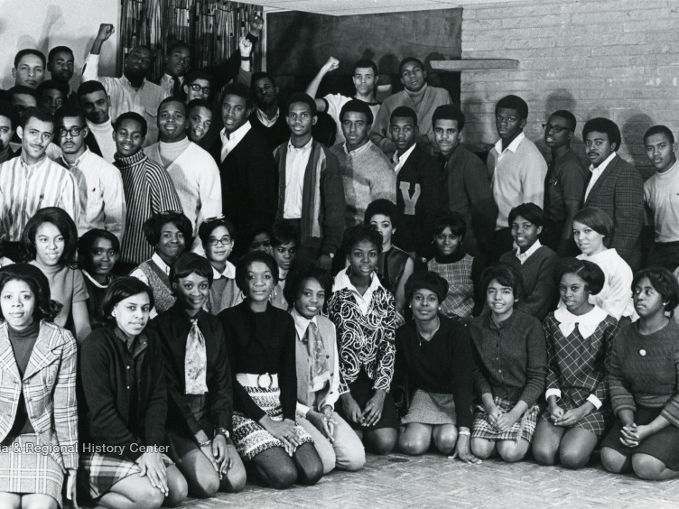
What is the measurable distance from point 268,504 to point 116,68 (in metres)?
3.80

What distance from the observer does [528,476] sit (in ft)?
16.9

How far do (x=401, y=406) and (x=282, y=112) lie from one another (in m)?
2.49

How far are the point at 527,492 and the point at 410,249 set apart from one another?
1836mm

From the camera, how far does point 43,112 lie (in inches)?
202

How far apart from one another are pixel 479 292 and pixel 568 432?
963 millimetres

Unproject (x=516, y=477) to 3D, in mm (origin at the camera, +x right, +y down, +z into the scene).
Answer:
(842, 1061, 5107)

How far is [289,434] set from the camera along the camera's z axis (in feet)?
16.3

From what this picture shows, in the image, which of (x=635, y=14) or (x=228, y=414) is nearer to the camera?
(x=228, y=414)

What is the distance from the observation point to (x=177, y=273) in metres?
4.78

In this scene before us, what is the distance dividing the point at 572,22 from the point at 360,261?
2.62 metres

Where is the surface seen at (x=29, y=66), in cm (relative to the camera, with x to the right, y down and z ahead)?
(-180, -109, 622)

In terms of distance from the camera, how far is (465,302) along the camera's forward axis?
19.4 feet

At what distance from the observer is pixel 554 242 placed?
6412 millimetres

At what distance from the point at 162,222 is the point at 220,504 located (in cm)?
141

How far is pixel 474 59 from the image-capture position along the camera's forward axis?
747 cm

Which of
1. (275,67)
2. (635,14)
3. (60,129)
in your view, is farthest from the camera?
(275,67)

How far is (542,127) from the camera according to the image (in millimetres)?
7248

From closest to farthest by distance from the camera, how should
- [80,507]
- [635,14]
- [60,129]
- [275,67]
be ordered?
1. [80,507]
2. [60,129]
3. [635,14]
4. [275,67]

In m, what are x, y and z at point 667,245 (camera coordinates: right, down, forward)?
(1.91, -0.05, 6.26)

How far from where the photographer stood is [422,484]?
493 centimetres

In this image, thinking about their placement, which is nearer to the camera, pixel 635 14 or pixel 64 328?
pixel 64 328

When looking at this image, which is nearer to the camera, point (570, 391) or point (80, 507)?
point (80, 507)
